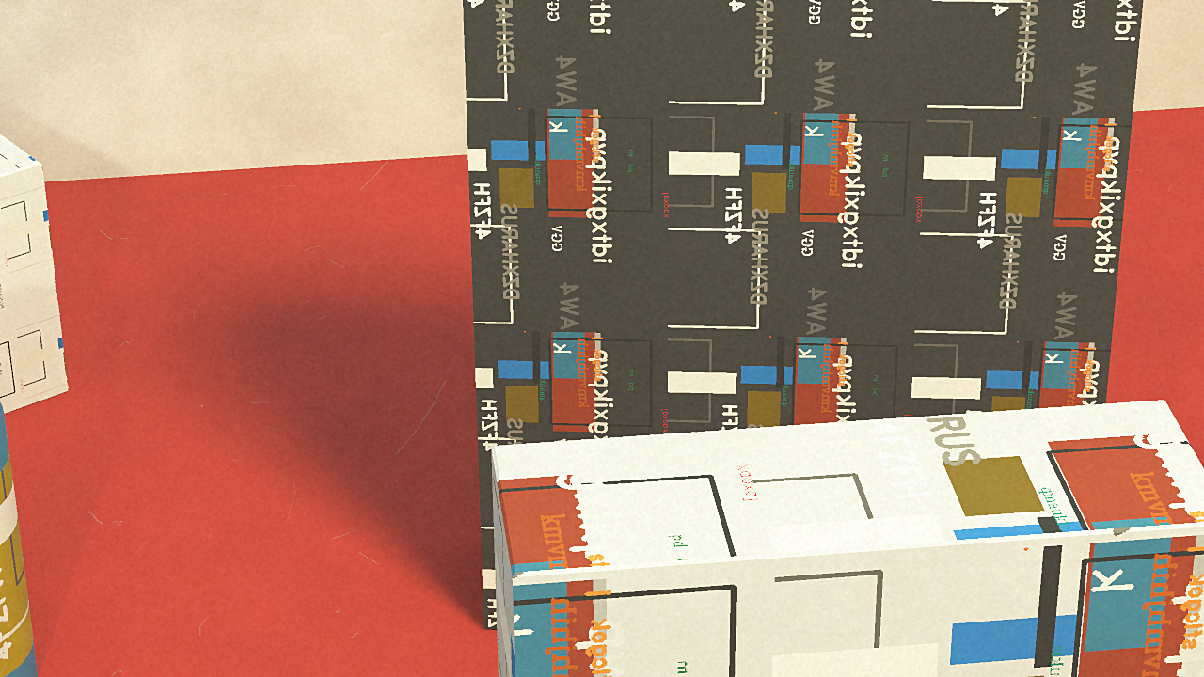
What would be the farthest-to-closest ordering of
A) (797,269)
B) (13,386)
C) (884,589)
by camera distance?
(13,386)
(797,269)
(884,589)

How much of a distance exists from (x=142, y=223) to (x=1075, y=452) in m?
0.645

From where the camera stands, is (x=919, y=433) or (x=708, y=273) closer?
(x=919, y=433)

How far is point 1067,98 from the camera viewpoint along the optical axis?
2.868 feet

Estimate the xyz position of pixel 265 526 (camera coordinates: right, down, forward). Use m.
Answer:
(-0.123, 0.069, 1.043)

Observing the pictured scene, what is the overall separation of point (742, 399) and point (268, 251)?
358mm

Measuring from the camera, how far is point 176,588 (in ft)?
3.310

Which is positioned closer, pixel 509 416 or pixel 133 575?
pixel 509 416

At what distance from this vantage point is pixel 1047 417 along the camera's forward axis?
0.714 m

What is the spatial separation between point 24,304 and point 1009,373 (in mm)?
396

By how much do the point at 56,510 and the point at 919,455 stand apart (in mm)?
453

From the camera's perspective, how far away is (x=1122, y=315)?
117.6 cm

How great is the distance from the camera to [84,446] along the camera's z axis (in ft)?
3.585

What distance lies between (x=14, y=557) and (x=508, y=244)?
0.192 meters

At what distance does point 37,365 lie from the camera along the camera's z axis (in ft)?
3.653

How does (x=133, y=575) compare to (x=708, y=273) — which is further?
(x=133, y=575)

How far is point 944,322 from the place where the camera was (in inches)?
36.03

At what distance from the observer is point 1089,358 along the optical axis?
0.919 metres

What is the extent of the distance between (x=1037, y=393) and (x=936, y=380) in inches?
1.30

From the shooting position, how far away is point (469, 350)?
3.790 feet

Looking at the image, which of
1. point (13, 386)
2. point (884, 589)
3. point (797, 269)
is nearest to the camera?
point (884, 589)

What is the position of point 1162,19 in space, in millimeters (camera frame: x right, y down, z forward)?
(261, -149, 1327)

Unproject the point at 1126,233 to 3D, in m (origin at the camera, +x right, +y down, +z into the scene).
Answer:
(0.228, -0.046, 1.240)
